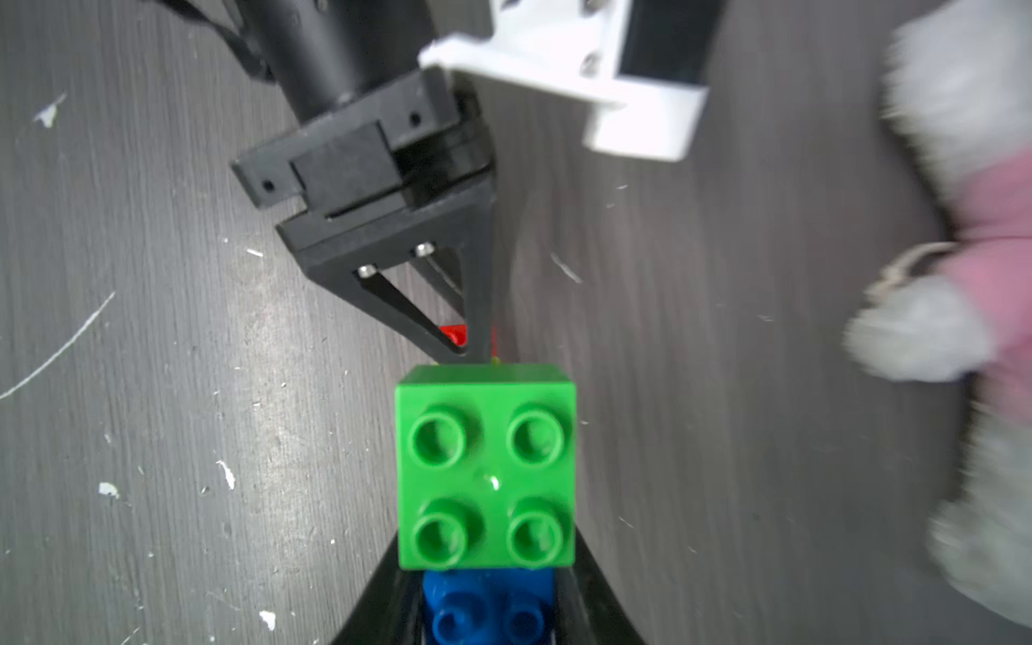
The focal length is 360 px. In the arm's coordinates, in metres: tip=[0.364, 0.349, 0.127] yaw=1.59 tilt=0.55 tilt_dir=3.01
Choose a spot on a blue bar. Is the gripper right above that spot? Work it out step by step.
Blue bar: pixel (487, 608)
Where the gripper would land: (502, 531)
Offset right in the image ≈ -0.004 m
Offset up in the image ≈ -0.008 m
Image right, in the arm's axes = (cos(yaw), sin(yaw)) = (cos(1.59), sin(1.59)) = (-0.019, 1.000)
Image up, in the arm's axes = (-sin(yaw), cos(yaw)) = (-1.000, -0.019)
Move = offset right × image right + offset up × image up = -0.004 × (-0.019, 1.000) + (-0.008) × (-1.000, -0.019) = (0.008, -0.004) m
Target = tip + move = (0.364, 0.349) + (0.008, -0.004) = (0.372, 0.345) m
Distance to move = √(0.008² + (-0.004)²) = 0.009 m
Lined up (within 0.02 m)? 0.009 < 0.02, so yes
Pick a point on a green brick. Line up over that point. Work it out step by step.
Green brick: pixel (484, 466)
Where the gripper would land: (502, 531)
Offset right in the image ≈ -0.006 m
Offset up in the image ≈ 0.024 m
Image right, in the arm's axes = (cos(yaw), sin(yaw)) = (cos(1.59), sin(1.59)) = (-0.019, 1.000)
Image up, in the arm's axes = (-sin(yaw), cos(yaw)) = (-1.000, -0.019)
Move = offset right × image right + offset up × image up = -0.006 × (-0.019, 1.000) + 0.024 × (-1.000, -0.019) = (-0.024, -0.006) m
Target = tip + move = (0.364, 0.349) + (-0.024, -0.006) = (0.340, 0.343) m
Distance to move = √((-0.024)² + (-0.006)²) = 0.025 m
Already lined up (within 0.02 m)? 0.025 ≥ 0.02, so no
